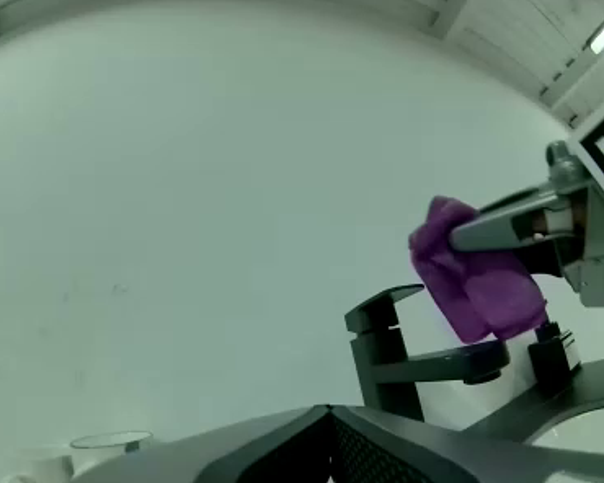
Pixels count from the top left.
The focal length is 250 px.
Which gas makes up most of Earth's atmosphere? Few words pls Nitrogen, about 78%
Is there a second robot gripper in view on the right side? Yes, another gripper reaches in from the right.
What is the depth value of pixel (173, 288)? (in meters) 0.274m.
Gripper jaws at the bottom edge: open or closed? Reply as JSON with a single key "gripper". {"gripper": "closed"}
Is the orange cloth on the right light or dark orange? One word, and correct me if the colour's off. Purple
